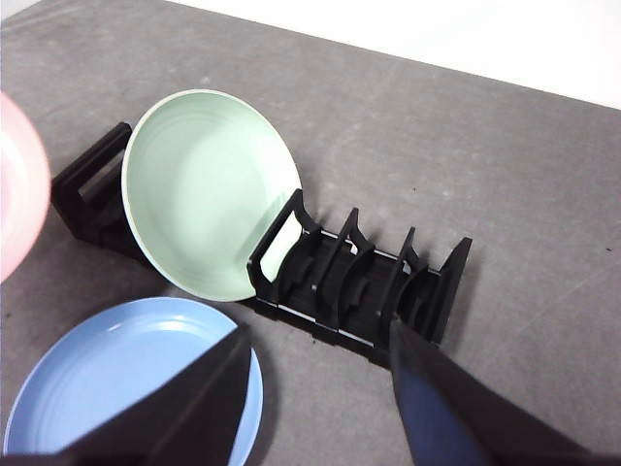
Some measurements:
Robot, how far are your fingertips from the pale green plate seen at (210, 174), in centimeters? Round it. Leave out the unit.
34
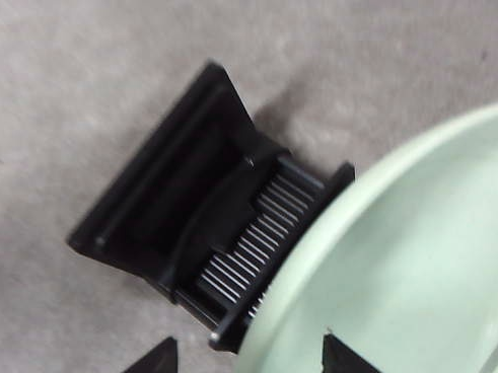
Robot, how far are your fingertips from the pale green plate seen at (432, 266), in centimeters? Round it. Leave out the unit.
8
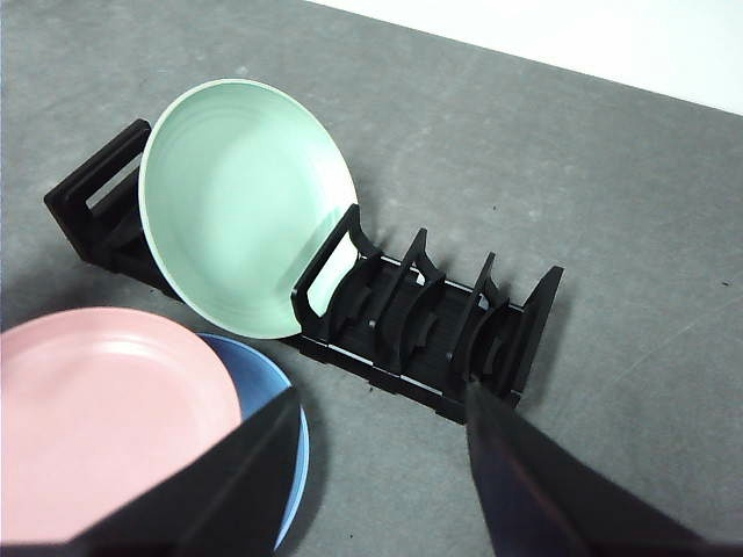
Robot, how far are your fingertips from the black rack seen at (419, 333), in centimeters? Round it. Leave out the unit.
31
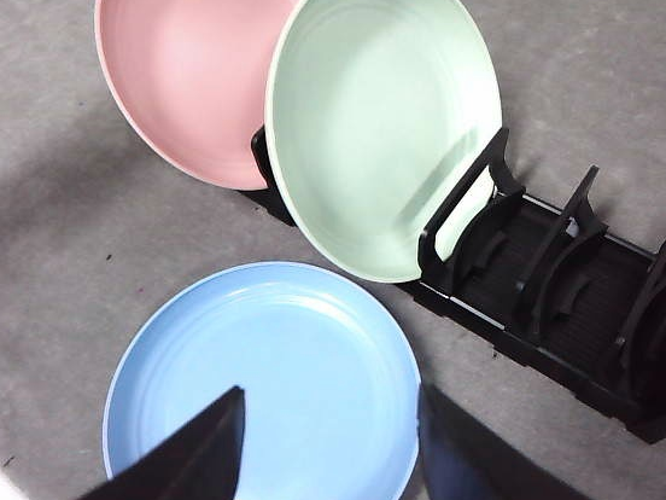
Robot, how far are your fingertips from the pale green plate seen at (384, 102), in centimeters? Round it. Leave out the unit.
29
